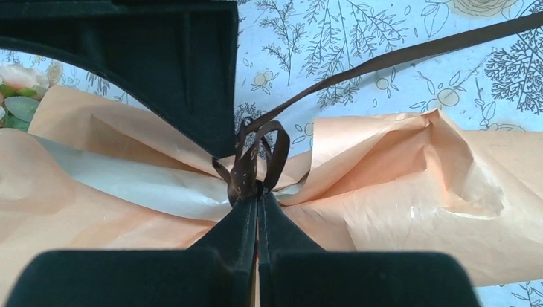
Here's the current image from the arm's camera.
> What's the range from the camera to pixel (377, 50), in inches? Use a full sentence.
Relative to the camera, pixel (377, 50) sits at a depth of 9.0 in.
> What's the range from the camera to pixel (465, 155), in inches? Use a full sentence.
Relative to the camera, pixel (465, 155) sits at a depth of 5.1 in.
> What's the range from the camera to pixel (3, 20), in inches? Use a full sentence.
Relative to the camera, pixel (3, 20) sits at a depth of 4.0 in.
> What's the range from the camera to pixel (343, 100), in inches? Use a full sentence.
Relative to the camera, pixel (343, 100) sits at a depth of 9.0 in.
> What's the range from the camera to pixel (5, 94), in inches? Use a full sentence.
Relative to the camera, pixel (5, 94) sits at a depth of 11.9 in.
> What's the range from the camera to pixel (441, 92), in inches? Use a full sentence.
Relative to the camera, pixel (441, 92) sits at a depth of 8.2 in.
